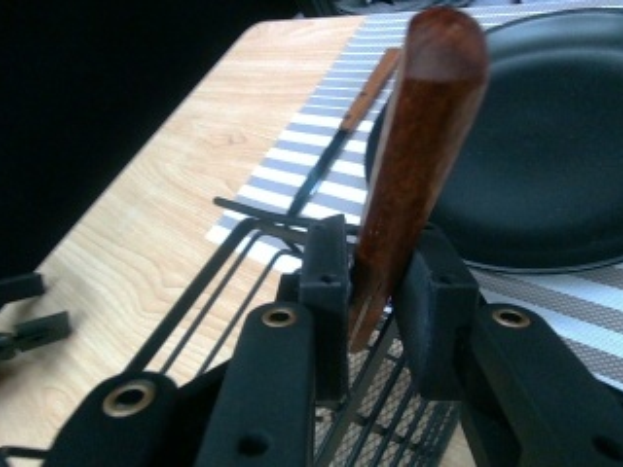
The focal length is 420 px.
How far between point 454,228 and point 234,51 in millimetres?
431

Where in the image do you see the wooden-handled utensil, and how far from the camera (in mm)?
(417, 146), 63 mm

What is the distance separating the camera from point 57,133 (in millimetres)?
891

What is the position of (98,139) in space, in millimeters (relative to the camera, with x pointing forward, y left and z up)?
(958, 474, 211)

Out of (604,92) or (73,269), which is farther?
(73,269)

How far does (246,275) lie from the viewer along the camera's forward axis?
0.324 metres

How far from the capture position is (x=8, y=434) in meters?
0.344

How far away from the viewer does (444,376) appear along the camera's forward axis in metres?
0.080

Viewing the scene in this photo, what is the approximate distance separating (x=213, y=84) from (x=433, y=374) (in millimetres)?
518

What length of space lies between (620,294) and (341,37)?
1.216 feet

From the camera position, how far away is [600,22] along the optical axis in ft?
0.876

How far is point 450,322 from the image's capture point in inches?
2.99

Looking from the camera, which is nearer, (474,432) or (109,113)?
(474,432)

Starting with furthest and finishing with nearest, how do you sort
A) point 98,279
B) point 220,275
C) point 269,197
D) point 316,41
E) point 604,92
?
1. point 316,41
2. point 98,279
3. point 269,197
4. point 220,275
5. point 604,92

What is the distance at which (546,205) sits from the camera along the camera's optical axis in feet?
0.775

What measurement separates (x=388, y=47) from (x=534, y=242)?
253mm

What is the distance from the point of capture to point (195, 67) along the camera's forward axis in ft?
3.687

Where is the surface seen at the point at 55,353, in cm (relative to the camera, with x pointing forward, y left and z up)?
(37.6, 22.3, -10.4)
